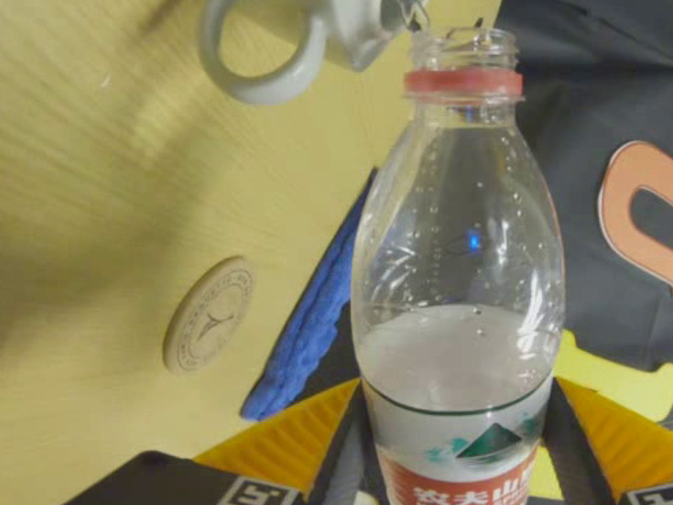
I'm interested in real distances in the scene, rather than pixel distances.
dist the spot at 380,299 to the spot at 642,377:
739mm
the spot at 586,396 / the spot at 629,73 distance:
996mm
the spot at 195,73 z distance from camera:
218mm
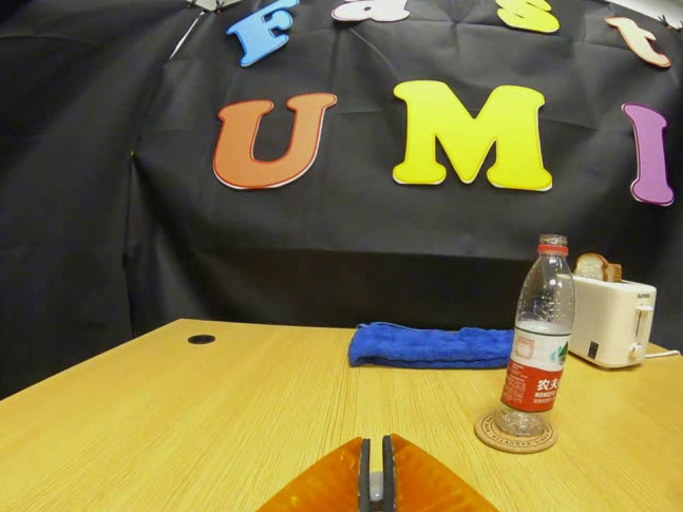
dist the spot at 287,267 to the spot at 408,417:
474mm
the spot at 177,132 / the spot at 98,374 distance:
744mm
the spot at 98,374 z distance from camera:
370mm
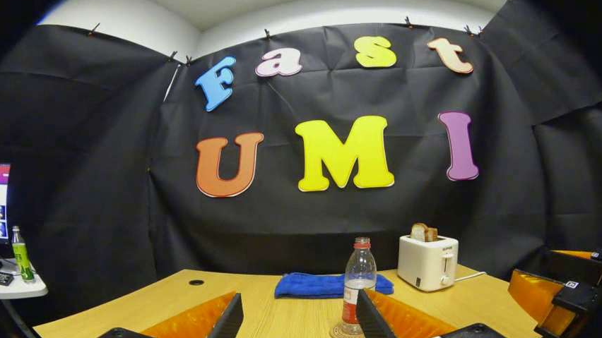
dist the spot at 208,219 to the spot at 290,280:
427mm
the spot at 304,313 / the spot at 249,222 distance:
446mm
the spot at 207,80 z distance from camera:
1090mm
